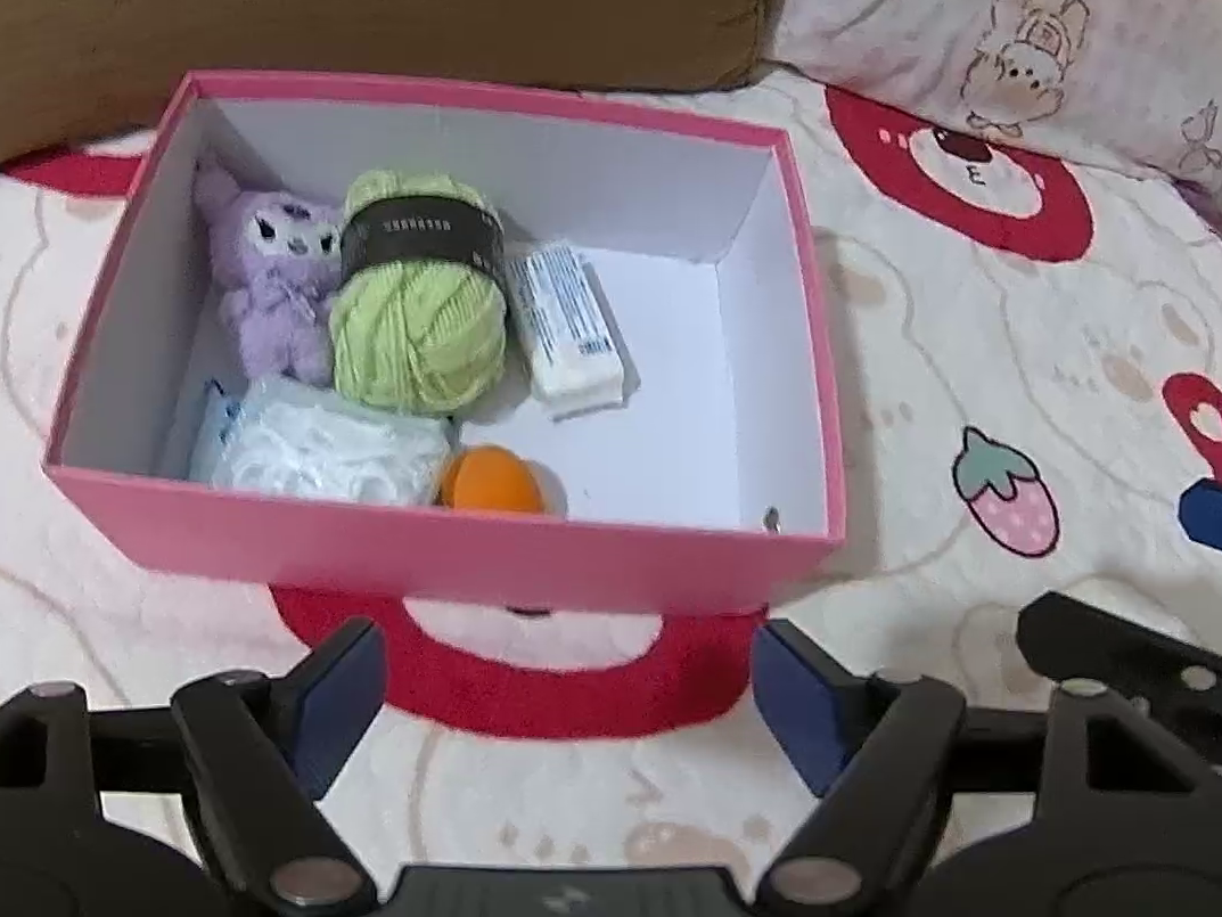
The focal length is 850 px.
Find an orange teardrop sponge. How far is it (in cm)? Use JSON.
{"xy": [484, 476], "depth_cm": 35.9}
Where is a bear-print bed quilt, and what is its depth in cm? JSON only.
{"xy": [1054, 352], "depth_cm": 49.0}
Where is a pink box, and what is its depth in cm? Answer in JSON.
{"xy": [699, 491], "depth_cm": 41.3}
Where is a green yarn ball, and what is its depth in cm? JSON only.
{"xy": [421, 332], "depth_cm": 35.5}
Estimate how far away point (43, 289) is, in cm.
40.7
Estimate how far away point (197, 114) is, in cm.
36.7
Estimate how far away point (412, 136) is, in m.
0.388
